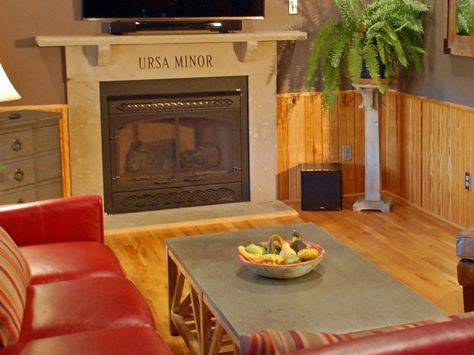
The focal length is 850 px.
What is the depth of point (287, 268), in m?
3.209
